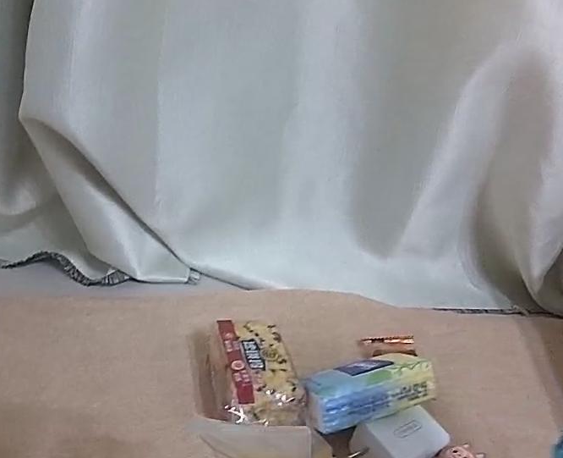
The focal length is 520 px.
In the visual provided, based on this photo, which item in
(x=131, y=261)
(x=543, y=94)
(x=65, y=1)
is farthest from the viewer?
(x=131, y=261)

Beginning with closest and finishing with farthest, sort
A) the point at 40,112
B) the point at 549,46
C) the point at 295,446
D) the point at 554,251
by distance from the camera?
the point at 295,446, the point at 40,112, the point at 549,46, the point at 554,251

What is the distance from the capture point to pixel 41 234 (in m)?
0.383

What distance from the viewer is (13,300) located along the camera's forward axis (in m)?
0.350

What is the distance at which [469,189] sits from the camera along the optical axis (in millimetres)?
423

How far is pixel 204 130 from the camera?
1.184 ft

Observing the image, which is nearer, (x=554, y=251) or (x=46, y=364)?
(x=46, y=364)

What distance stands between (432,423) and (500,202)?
0.220m

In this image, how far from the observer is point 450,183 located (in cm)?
41.8

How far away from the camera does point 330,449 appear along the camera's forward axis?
271 mm

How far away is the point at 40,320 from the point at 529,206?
1.296 ft

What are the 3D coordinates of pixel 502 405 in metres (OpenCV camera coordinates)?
(0.163, 0.121, 0.338)

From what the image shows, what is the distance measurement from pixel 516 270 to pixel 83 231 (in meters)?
0.379

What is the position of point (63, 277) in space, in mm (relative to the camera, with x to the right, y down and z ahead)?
(-170, 32, 384)

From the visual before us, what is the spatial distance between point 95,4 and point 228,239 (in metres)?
0.217

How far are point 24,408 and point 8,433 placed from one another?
2.1 cm

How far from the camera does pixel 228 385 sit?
10.73 inches

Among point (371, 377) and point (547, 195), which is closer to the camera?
point (371, 377)

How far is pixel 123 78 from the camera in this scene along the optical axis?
12.00 inches

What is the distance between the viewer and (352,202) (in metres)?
0.432

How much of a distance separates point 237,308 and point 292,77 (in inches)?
6.86

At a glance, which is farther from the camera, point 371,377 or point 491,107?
point 491,107

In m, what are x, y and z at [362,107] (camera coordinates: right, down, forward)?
(0.060, -0.093, 0.384)
